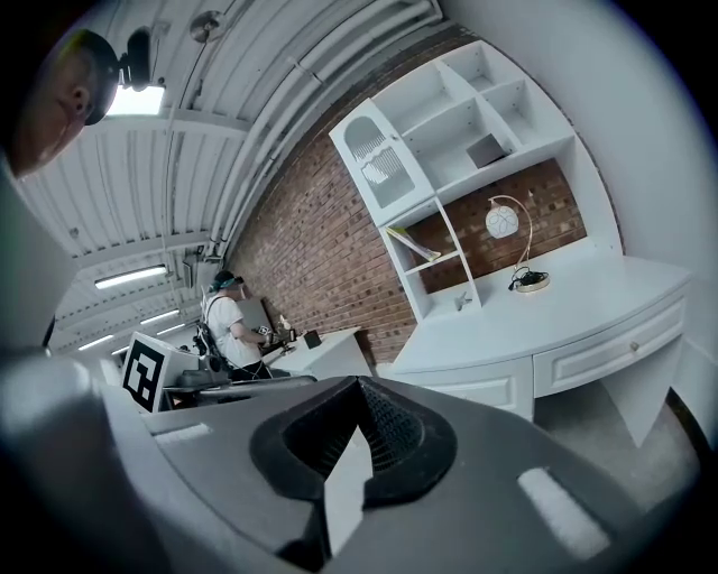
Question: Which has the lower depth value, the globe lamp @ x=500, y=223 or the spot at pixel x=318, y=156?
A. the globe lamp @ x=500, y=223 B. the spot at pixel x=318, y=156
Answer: A

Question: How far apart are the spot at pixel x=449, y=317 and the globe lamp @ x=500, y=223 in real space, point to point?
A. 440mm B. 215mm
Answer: A

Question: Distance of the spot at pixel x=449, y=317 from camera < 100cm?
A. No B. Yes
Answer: B

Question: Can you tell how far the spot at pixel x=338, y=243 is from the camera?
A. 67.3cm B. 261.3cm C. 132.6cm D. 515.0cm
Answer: C

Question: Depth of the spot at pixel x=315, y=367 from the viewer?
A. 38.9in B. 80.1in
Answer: A

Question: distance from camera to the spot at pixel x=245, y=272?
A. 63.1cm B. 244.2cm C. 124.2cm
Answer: B

